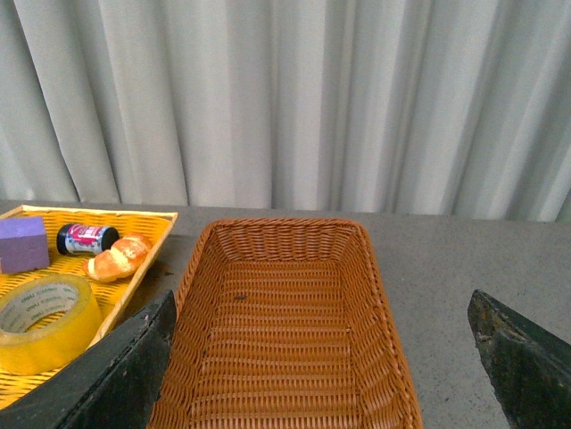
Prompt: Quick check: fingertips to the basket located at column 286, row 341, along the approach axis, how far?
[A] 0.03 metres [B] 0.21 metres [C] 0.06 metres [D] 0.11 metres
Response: [B] 0.21 metres

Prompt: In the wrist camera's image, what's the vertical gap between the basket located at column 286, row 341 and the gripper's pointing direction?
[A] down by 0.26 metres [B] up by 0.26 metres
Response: [A] down by 0.26 metres

